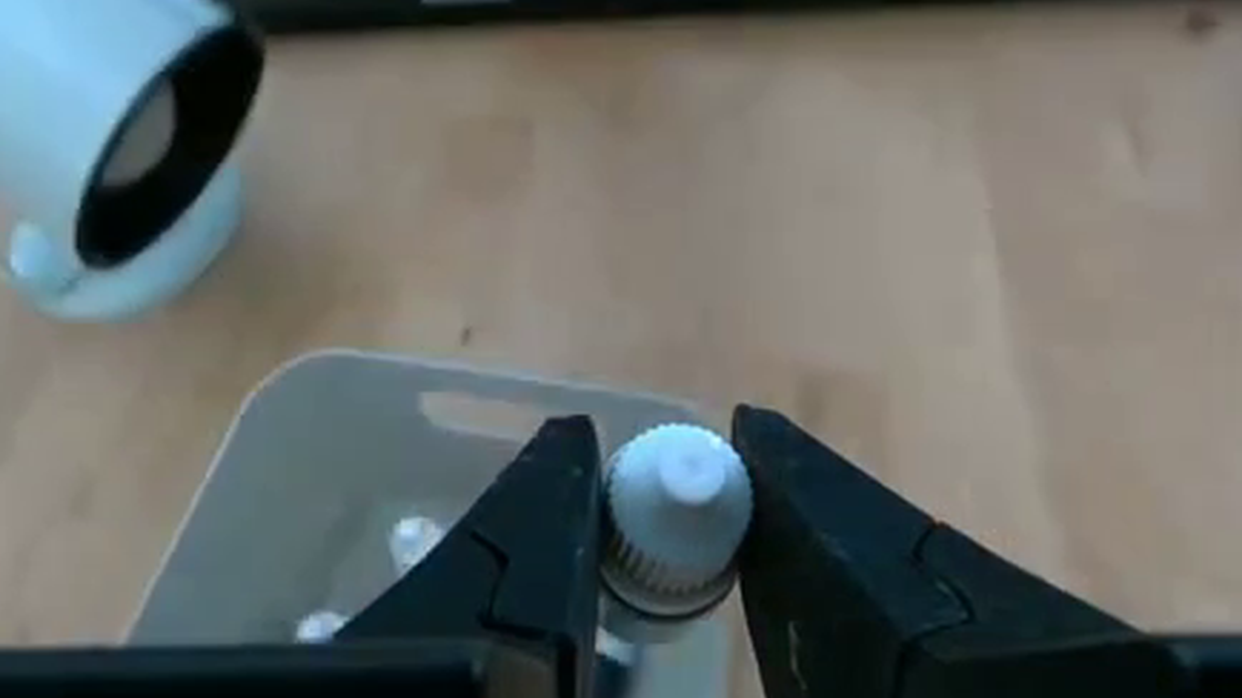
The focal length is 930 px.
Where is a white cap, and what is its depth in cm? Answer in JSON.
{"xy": [679, 484], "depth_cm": 8.6}
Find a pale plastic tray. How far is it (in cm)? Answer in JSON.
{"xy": [341, 461], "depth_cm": 29.1}
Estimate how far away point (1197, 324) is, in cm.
32.6
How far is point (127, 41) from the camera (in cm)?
31.0
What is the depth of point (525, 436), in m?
0.275
